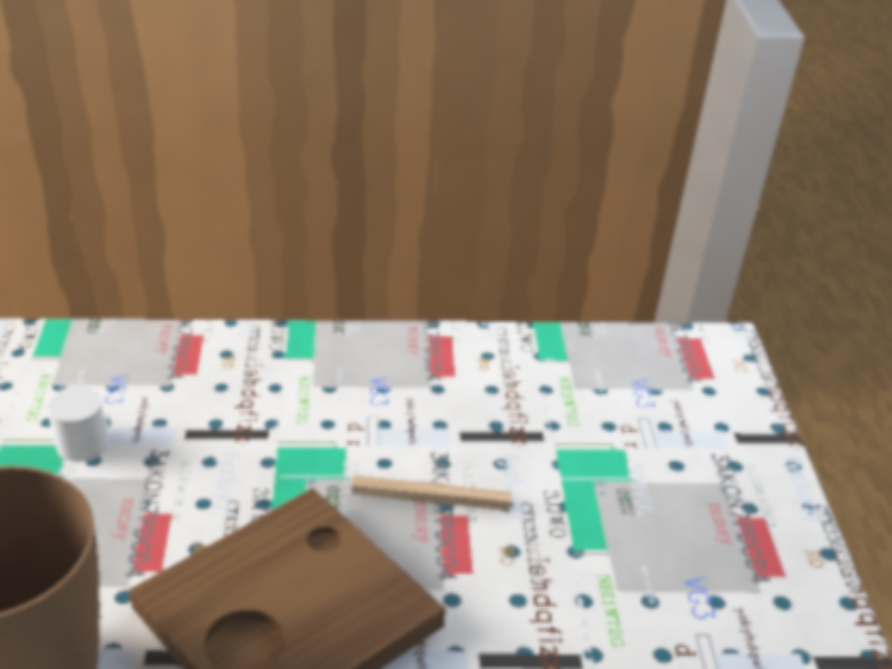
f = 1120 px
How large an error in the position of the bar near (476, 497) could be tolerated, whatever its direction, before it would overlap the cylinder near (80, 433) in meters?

0.153

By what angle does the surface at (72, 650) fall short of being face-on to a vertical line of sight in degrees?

82

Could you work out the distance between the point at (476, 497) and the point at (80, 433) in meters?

0.235

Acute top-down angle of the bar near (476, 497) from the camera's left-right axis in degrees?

5

